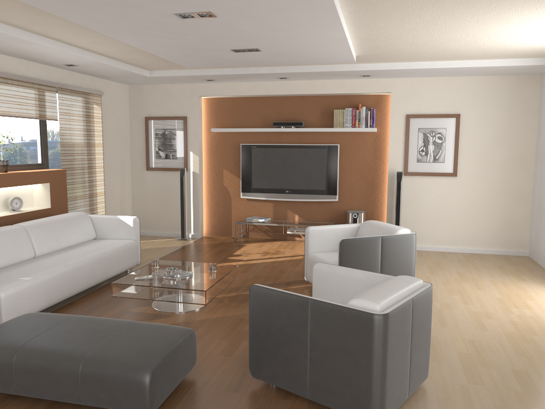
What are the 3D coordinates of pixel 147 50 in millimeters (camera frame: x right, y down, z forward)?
(-1313, -1621, 4967)

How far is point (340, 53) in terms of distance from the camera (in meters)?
5.07

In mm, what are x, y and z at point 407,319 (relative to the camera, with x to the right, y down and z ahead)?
(757, 644, 2650)

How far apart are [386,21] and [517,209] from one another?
3.95m

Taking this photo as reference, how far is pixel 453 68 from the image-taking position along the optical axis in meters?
5.97

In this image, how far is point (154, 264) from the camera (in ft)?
15.4

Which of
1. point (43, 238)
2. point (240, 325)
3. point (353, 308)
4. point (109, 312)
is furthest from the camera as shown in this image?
point (43, 238)

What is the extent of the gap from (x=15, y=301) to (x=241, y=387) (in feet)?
6.91

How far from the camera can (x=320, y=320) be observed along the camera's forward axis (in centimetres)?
264

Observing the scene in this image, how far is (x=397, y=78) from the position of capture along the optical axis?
6.82 metres

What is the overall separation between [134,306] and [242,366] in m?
1.65

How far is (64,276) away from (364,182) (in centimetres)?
459

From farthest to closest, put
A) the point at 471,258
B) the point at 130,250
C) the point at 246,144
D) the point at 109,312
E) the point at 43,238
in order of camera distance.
the point at 246,144, the point at 471,258, the point at 130,250, the point at 43,238, the point at 109,312

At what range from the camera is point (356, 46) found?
5.07 m

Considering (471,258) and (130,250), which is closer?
(130,250)

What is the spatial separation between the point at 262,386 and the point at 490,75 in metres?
5.54

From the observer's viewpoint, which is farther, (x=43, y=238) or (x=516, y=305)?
(x=43, y=238)

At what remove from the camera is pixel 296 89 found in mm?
7178

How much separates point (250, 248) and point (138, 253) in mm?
1843

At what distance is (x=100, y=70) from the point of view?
20.7ft

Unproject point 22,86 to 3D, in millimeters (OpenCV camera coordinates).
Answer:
(-2929, -1385, 5521)

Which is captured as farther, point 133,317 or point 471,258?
point 471,258

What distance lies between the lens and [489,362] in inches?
132
